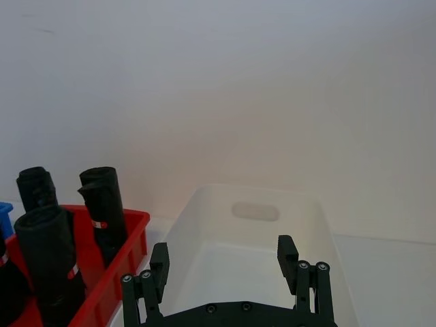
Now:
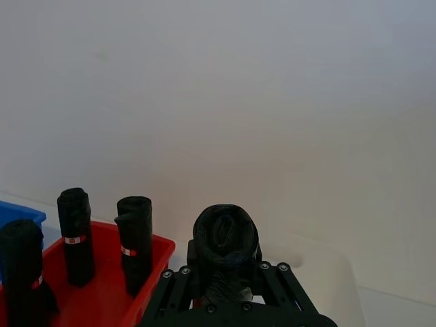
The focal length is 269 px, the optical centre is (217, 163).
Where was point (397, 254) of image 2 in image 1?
[366, 196]
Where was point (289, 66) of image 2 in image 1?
[240, 19]
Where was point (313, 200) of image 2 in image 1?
[281, 154]
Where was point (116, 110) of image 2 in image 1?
[72, 89]
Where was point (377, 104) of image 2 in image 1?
[329, 48]
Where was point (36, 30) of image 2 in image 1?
out of view
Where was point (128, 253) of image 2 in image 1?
[99, 226]
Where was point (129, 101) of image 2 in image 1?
[84, 78]
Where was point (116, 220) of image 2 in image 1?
[80, 190]
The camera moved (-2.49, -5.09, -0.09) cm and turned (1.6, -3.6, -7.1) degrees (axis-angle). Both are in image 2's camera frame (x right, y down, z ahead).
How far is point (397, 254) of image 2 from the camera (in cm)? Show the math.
Match in image 1: (366, 196)
Lens distortion: small
Corrected for the turn = (366, 196) rotated by (-1.6, 3.6, 7.1) degrees = (384, 225)
Shift in y = 225 − 254 = -29 px
Pixels from centre = 225 − 163 = 62 px
Depth = (focal length × move down − pixels from centre × move ahead) / shift = (269 × (-5.09) − 62 × (-0.09)) / (-29) = (-1369.21 − (-5.58)) / (-29) = -1363.63 / (-29) = 47.0 cm
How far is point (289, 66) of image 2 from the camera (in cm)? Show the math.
Match in image 1: (240, 19)
Lens distortion: small
Corrected for the turn = (240, 19) rotated by (-1.6, 3.6, 7.1) degrees = (274, 32)
Shift in y = 32 − 66 = -34 px
Pixels from centre = 32 − 163 = -131 px
Depth = (focal length × move down − pixels from centre × move ahead) / shift = (269 × (-5.09) − (-131) × (-0.09)) / (-34) = (-1369.21 − 11.79) / (-34) = -1381 / (-34) = 40.6 cm
